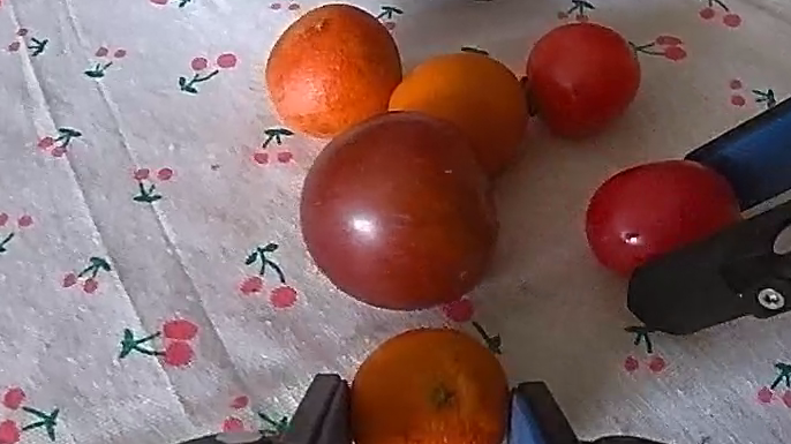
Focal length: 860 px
Question: Suppose a caption reads 'the big dark red tomato at (x=399, y=208) appears on the right side of the small red tomato at (x=584, y=77)'. Is the caption in error?
Answer: yes

Question: If the big dark red tomato at (x=399, y=208) is tapped gently on its left side as the camera sees it, so it shifts a bit, are the small red tomato at (x=584, y=77) and the big dark red tomato at (x=399, y=208) closer together or further apart afterwards?
Answer: closer together

Question: Trimming the image from the bottom edge upward, which of the small red tomato at (x=584, y=77) or the small orange at (x=431, y=392) stays visible longer?
Answer: the small red tomato

Question: In a coordinate system for this image where y increases upward, would the small orange at (x=431, y=392) get a lower y value than the big dark red tomato at (x=399, y=208)?
Answer: yes

